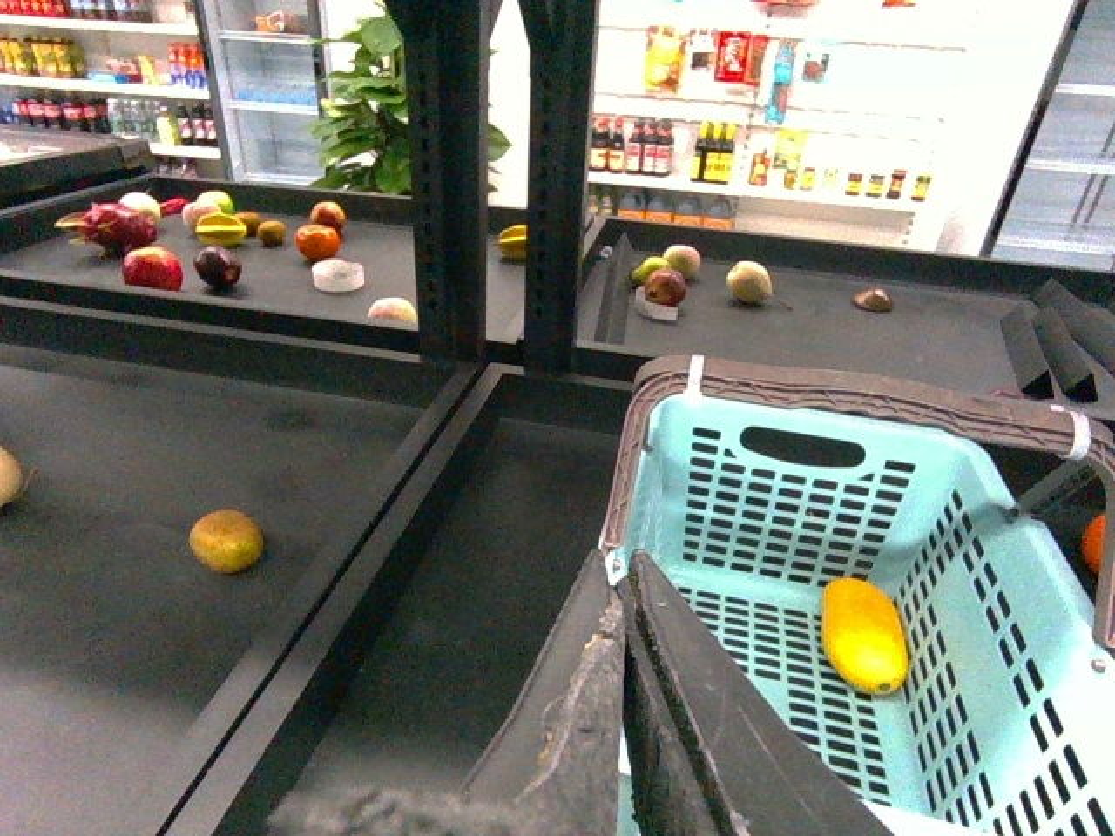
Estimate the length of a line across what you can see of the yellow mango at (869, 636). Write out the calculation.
True size ~ 6.3 cm
Opposite edges: (823, 636), (903, 636)
Size in pixels = 903 - 823 = 80 px
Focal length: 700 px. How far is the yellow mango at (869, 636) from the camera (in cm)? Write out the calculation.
Distance from the camera = focal length * true size / size in pixels = 700 * 6.3 / 80 = 55.1 cm
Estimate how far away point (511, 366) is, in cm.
96.6
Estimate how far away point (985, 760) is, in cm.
44.4
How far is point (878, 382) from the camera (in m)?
0.415
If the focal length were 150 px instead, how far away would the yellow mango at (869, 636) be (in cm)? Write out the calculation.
Distance from the camera = focal length * true size / size in pixels = 150 * 6.3 / 80 = 11.8 cm
